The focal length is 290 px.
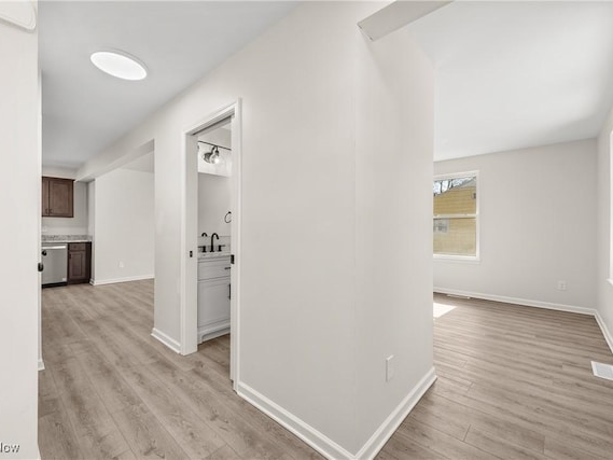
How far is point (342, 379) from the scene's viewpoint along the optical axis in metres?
1.50

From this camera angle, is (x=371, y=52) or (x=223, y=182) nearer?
(x=371, y=52)

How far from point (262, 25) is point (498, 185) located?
4.69 m

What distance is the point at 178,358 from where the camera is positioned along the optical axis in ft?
8.85

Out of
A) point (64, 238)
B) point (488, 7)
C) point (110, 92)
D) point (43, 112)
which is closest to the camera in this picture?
point (488, 7)

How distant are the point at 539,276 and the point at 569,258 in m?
0.47

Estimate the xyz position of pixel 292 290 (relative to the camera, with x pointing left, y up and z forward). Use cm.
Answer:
(9, -37, 175)

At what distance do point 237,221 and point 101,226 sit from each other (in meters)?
5.86

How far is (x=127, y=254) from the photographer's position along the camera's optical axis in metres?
6.76

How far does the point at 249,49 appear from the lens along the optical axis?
2.09 meters

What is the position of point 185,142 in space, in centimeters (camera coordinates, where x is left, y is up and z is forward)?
(119, 86, 279)

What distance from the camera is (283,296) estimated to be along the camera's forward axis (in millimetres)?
1804

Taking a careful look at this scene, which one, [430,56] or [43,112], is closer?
[430,56]

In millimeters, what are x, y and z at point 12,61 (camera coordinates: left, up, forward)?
(1348, 770, 1292)

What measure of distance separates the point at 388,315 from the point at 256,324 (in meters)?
0.90

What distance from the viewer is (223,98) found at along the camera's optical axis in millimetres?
2317

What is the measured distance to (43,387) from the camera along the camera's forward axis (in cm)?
220

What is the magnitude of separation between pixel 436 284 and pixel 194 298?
4589 mm

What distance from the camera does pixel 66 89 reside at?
111 inches

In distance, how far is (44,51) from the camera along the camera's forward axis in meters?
2.16

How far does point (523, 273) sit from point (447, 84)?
3623 millimetres

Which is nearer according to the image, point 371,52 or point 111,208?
point 371,52

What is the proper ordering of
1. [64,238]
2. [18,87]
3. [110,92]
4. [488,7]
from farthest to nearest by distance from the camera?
[64,238]
[110,92]
[488,7]
[18,87]
